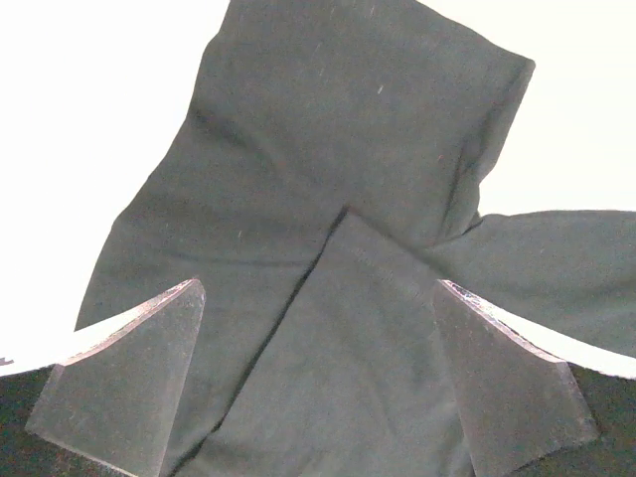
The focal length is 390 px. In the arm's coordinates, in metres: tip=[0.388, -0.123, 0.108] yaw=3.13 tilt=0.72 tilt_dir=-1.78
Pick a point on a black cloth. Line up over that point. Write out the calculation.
Black cloth: pixel (312, 189)
Spot straight below the gripper: (293, 245)
Error right in the image ≈ 0.012 m
Error up in the image ≈ 0.034 m
Image right, in the arm's axes = (cos(yaw), sin(yaw)) = (cos(3.13), sin(3.13)) = (-1.000, 0.012)
Image up, in the arm's axes = (-sin(yaw), cos(yaw)) = (-0.012, -1.000)
Move = error right · image right + error up · image up = 0.012 · (-1.000, 0.012) + 0.034 · (-0.012, -1.000) = (-0.012, -0.034) m
Target = tip + move = (0.388, -0.123) + (-0.012, -0.034) = (0.376, -0.157) m
Length of the move = √((-0.012)² + (-0.034)²) = 0.036 m
Already lined up (within 0.02 m)? 0.036 ≥ 0.02, so no
